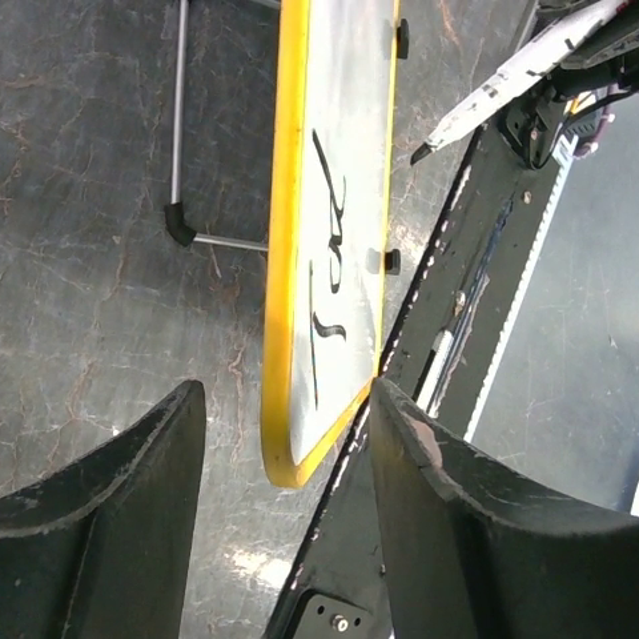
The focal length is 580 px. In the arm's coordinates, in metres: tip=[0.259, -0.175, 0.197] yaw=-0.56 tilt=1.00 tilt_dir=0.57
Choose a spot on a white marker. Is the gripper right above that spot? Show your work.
White marker: at (531, 63)
Spot straight below the gripper: (285, 393)
Offset right in the picture ~ 0.062 m
Offset up in the picture ~ 0.089 m
Picture right, in the arm's axes = (cos(yaw), sin(yaw)) = (cos(-0.56), sin(-0.56)) = (0.847, -0.531)
Picture up, in the arm's axes = (-sin(yaw), cos(yaw)) = (0.531, 0.847)
Move = offset right * picture right + offset up * picture up = 0.062 * (0.847, -0.531) + 0.089 * (0.531, 0.847) = (0.100, 0.042) m
Target = tip + move = (0.259, -0.175) + (0.100, 0.042) = (0.359, -0.133) m
Distance to move = sqrt(0.100**2 + 0.042**2) = 0.108 m
Lined up (within 0.02 m)? 0.108 >= 0.02, so no
